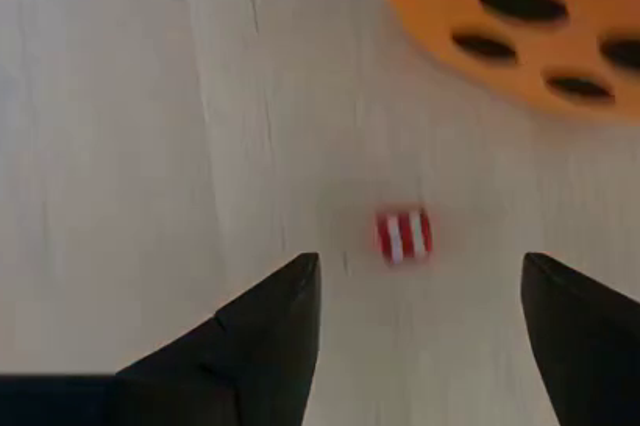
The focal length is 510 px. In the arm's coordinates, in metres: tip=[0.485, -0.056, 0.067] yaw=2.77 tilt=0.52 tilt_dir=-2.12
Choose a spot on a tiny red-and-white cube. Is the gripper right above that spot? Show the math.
Tiny red-and-white cube: pixel (403, 233)
Where the gripper would land: (387, 274)
Error right in the picture ≈ 0.005 m
Error up in the picture ≈ 0.014 m
Picture right, in the arm's axes = (cos(yaw), sin(yaw)) = (cos(2.77), sin(2.77)) = (-0.932, 0.363)
Picture up, in the arm's axes = (-sin(yaw), cos(yaw)) = (-0.363, -0.932)
Move = error right × picture right + error up × picture up = 0.005 × (-0.932, 0.363) + 0.014 × (-0.363, -0.932) = (-0.010, -0.011) m
New position = tip + move = (0.485, -0.056) + (-0.010, -0.011) = (0.475, -0.067) m
Length of the move = √((-0.010)² + (-0.011)²) = 0.015 m
Lined up (within 0.02 m)? 0.015 < 0.02, so yes
